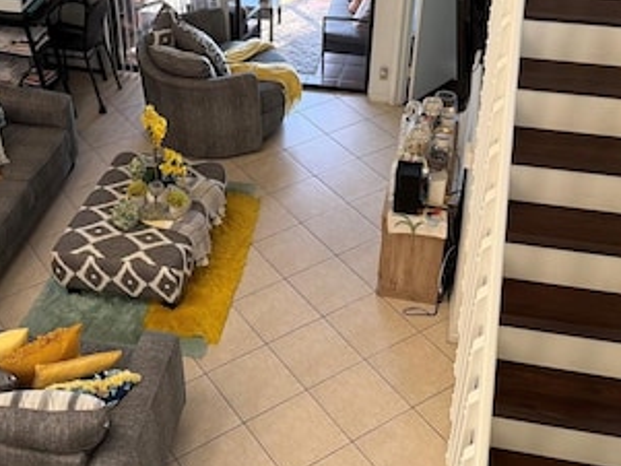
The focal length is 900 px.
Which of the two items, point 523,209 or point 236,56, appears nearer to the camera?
point 523,209

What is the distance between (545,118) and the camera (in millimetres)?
3622

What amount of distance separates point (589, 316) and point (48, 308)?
3.46 metres

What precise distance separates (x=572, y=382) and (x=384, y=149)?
4.07 meters

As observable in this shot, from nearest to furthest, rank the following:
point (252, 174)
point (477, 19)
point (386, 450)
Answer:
point (386, 450)
point (477, 19)
point (252, 174)

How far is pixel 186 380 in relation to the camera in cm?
522

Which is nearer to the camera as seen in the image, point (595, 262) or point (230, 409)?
point (595, 262)

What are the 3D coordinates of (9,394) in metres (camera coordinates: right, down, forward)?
(-1.32, 0.71, 3.93)

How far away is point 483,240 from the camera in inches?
93.4

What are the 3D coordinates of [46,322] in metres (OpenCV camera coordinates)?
(-1.62, 0.55, 5.48)

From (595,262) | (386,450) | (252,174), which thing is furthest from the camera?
(252,174)

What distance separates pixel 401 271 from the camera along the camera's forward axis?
18.6 feet

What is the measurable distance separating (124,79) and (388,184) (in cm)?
308

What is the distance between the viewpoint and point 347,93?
7939mm

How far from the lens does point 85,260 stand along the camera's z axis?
5.48 metres

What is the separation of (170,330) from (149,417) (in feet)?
4.29

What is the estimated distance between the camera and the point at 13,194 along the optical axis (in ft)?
19.1

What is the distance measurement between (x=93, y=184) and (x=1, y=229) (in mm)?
1195

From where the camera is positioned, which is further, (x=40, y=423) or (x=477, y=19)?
(x=477, y=19)

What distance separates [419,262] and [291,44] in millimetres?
3598

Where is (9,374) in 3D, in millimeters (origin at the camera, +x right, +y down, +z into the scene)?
(-1381, 644, 4113)

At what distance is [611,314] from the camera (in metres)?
3.35

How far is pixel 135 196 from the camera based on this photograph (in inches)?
228
